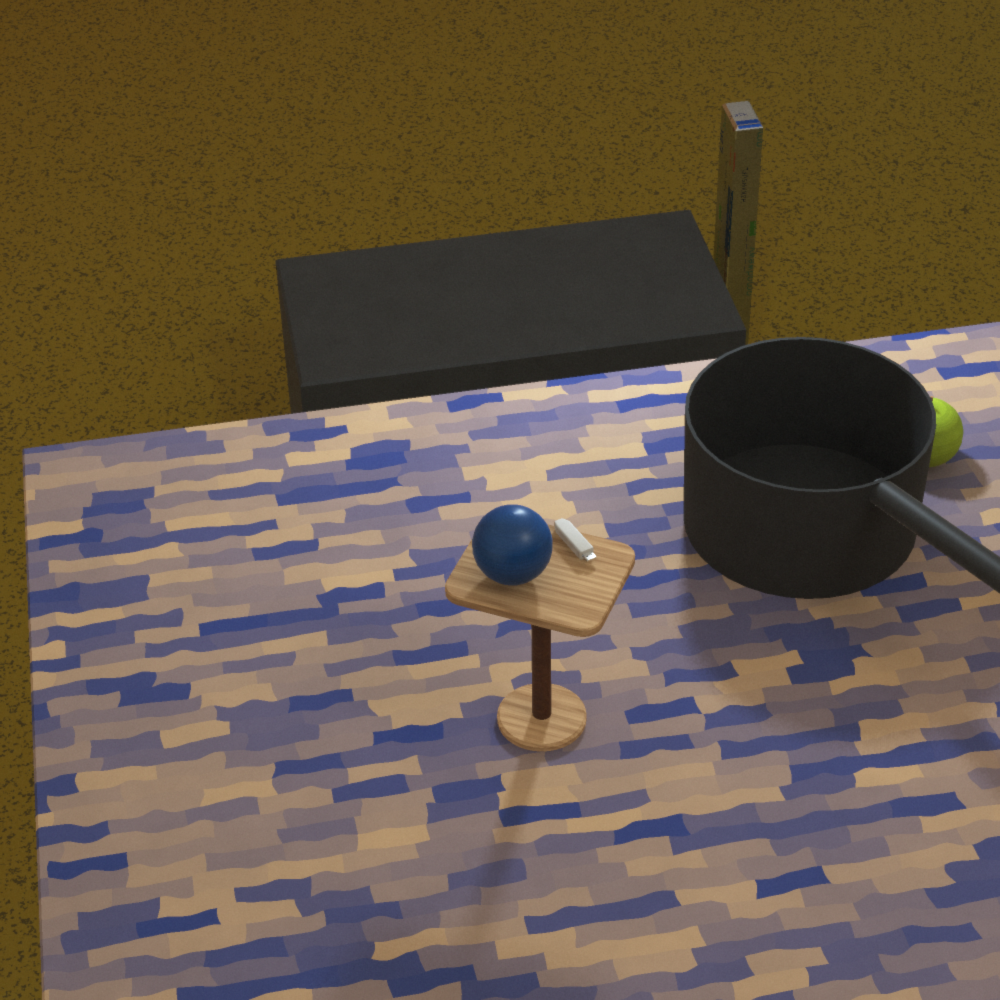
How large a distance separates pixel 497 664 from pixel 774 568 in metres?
0.235

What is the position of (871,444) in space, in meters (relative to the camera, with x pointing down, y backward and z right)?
(-0.047, -1.855, 0.316)

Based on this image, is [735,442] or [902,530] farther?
[735,442]

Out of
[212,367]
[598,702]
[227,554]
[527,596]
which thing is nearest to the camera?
[527,596]

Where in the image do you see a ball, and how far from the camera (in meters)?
[512, 544], 1.500 meters

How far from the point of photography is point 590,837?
1.563 m

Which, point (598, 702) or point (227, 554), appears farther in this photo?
point (227, 554)

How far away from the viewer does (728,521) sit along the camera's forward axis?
172.8 cm

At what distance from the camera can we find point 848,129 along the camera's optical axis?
4078 millimetres

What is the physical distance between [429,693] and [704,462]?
0.928ft

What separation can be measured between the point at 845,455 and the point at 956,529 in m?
0.276

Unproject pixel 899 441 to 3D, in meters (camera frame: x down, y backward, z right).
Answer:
(-0.049, -1.823, 0.334)

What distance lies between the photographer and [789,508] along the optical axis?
168.6cm

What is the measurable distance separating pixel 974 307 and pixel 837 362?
6.220 ft

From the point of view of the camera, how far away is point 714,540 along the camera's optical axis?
5.760 ft

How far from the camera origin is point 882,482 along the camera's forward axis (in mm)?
1678

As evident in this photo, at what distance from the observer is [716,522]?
174.1 cm

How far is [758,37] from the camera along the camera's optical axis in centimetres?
435.0
